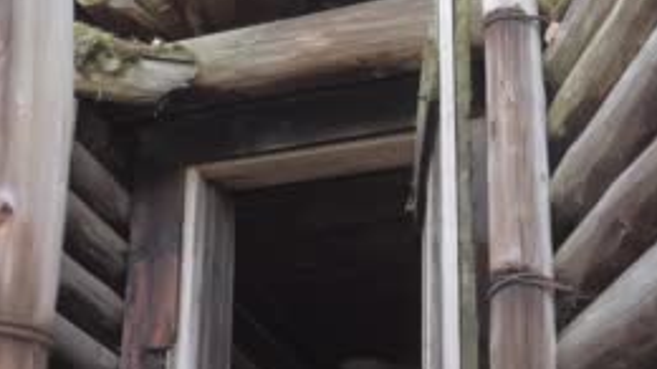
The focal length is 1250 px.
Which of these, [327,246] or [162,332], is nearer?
[162,332]

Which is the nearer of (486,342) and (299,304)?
(486,342)

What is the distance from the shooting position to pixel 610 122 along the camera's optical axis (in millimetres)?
3027

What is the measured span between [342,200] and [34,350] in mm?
4159

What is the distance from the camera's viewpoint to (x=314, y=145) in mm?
4674

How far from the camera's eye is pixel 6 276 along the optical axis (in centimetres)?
174

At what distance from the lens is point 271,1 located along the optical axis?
4.63m

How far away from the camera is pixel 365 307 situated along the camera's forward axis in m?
7.30

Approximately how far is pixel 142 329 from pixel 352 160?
102 cm

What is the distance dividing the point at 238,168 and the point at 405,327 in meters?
3.13

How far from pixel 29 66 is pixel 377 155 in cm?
292

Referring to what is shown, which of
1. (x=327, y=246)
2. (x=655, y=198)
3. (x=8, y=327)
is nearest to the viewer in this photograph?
(x=8, y=327)

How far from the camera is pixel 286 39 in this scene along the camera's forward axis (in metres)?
4.52

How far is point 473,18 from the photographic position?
13.7 feet

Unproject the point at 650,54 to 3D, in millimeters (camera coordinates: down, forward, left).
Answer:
(-290, 2816, -719)

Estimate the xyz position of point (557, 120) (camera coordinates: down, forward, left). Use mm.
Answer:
(-179, 3509, -639)

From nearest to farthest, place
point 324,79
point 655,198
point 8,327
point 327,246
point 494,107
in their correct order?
point 8,327, point 655,198, point 494,107, point 324,79, point 327,246

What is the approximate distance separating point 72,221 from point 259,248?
6.46 feet

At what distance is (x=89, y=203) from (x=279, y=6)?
1.01 metres

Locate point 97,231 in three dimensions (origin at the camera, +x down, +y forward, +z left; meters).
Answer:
(0.17, 4.57, 0.85)

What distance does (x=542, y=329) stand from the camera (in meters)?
3.07

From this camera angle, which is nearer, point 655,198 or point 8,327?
point 8,327

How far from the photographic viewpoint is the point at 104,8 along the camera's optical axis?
4709 mm
